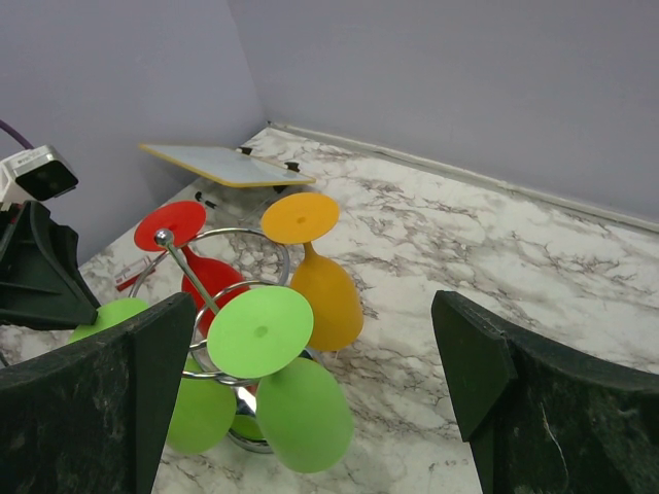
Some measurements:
**Question:** Please report the distance between the lens and point <622, 360>. (in cm)
**Answer:** That's 47.2 centimeters.

**Question:** Tell me which of point <298, 161> and point <516, 280> sits nearer to the lens.
**Answer:** That would be point <516, 280>.

**Question:** Tell me which of point <177, 344> and point <371, 359> sits nearer to the lens.
**Answer:** Pretty sure it's point <177, 344>.

**Question:** Estimate the true distance between point <243, 237> and point <177, 344>. (in cm)
**Answer:** They're about 61.9 centimeters apart.

**Question:** what is distance of point <243, 237> to the camera
(in cm)
**Answer:** 73.9 centimeters or so.

**Question:** From the camera, how far is point <194, 258>? (in cm)
**Answer:** Estimated at 44.7 centimeters.

